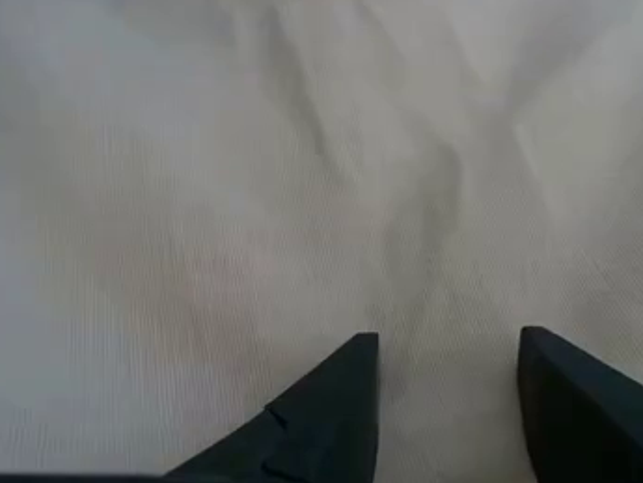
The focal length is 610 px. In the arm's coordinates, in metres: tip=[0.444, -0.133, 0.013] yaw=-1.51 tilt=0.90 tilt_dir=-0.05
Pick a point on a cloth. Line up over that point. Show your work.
Cloth: pixel (355, 159)
Where the gripper would land: (446, 376)
Gap right in the image ≈ -0.019 m
Gap up in the image ≈ 0.047 m
Image right, in the arm's axes = (cos(yaw), sin(yaw)) = (cos(-1.51), sin(-1.51)) = (0.061, -0.998)
Image up, in the arm's axes = (-sin(yaw), cos(yaw)) = (0.998, 0.061)
Move = gap right · image right + gap up · image up = -0.019 · (0.061, -0.998) + 0.047 · (0.998, 0.061) = (0.046, 0.022) m
Target = tip + move = (0.444, -0.133) + (0.046, 0.022) = (0.490, -0.111) m
Distance to move = √(0.046² + 0.022²) = 0.051 m
Lined up already (within 0.02 m)? 0.051 ≥ 0.02, so no
